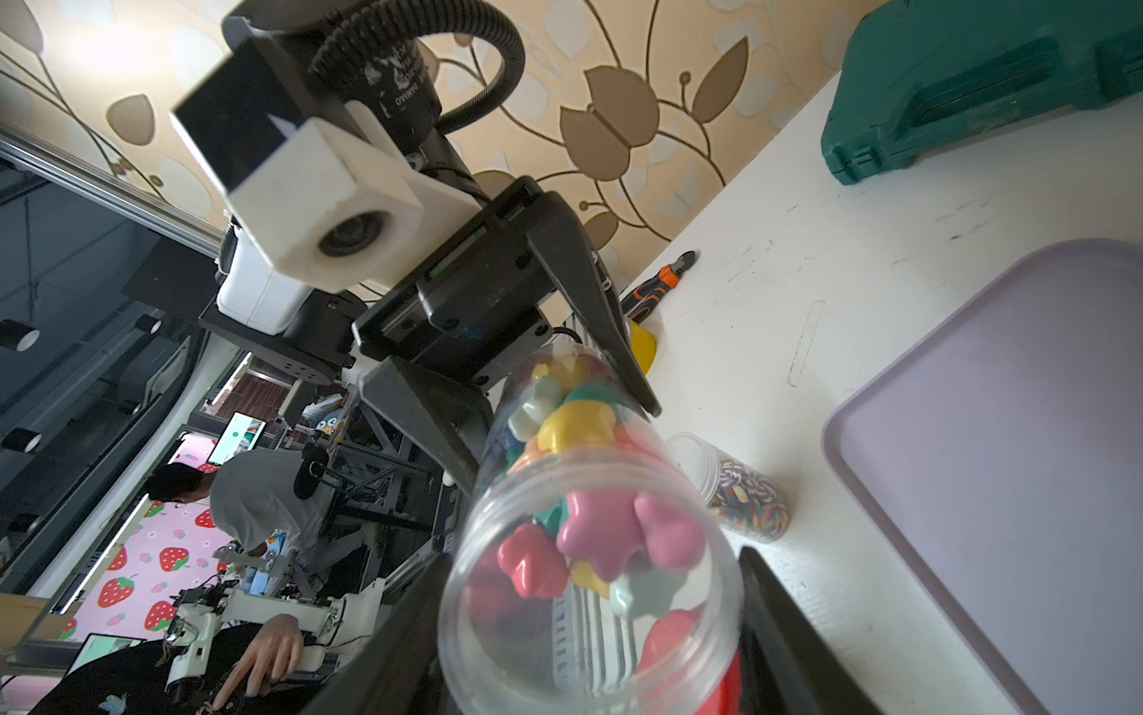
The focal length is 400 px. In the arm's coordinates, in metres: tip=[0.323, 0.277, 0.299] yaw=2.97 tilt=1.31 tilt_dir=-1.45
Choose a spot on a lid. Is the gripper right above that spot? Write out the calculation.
Lid: pixel (704, 470)
Where the gripper would land: (583, 578)
Offset right in the image ≈ -0.066 m (measured in the arm's xy plane; from this camera angle, the point appears right of the landing spot)
Offset up in the image ≈ 0.106 m
Image right, in the arm's axes = (cos(yaw), sin(yaw)) = (cos(2.97), sin(2.97)) = (-0.985, 0.171)
Image up, in the arm's axes = (-sin(yaw), cos(yaw)) = (-0.171, -0.985)
Move = offset right × image right + offset up × image up = -0.066 × (-0.985, 0.171) + 0.106 × (-0.171, -0.985) = (0.047, -0.116) m
Goal = tip + move = (0.323, 0.277) + (0.047, -0.116) = (0.370, 0.161) m
Distance to move = √(0.047² + (-0.116)²) = 0.125 m
Lined up (within 0.02 m)? 0.125 ≥ 0.02, so no
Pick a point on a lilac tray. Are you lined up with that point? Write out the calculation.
Lilac tray: pixel (986, 448)
Where the gripper would land: (583, 578)
Offset right in the image ≈ 0.078 m
Offset up in the image ≈ 0.104 m
Image right, in the arm's axes = (cos(yaw), sin(yaw)) = (cos(2.97), sin(2.97)) = (-0.985, 0.171)
Image up, in the arm's axes = (-sin(yaw), cos(yaw)) = (-0.171, -0.985)
Move = offset right × image right + offset up × image up = 0.078 × (-0.985, 0.171) + 0.104 × (-0.171, -0.985) = (-0.095, -0.089) m
Goal = tip + move = (0.323, 0.277) + (-0.095, -0.089) = (0.228, 0.188) m
Distance to move = √((-0.095)² + (-0.089)²) = 0.130 m
Lined up (within 0.02 m)? 0.130 ≥ 0.02, so no
